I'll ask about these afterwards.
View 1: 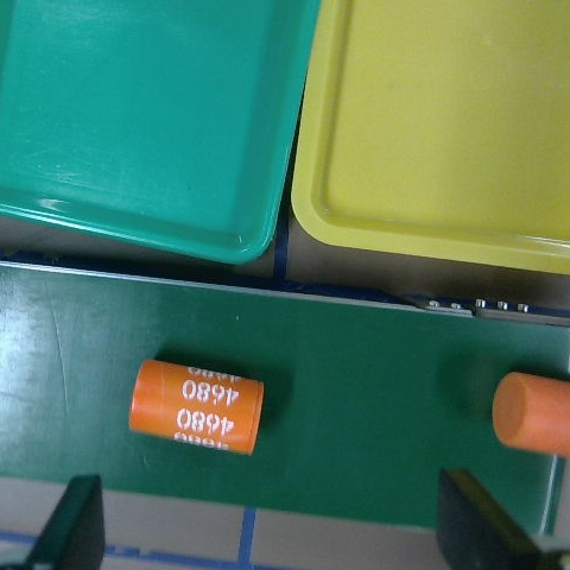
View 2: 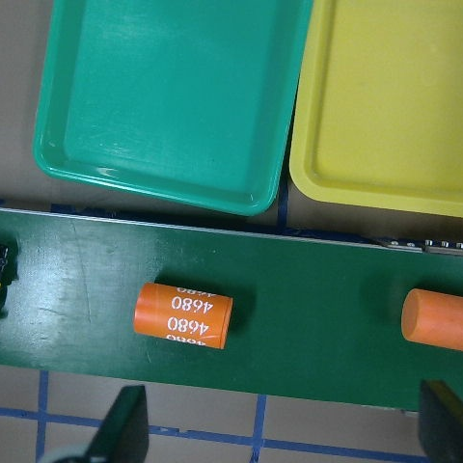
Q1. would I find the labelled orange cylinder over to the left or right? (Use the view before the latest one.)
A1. left

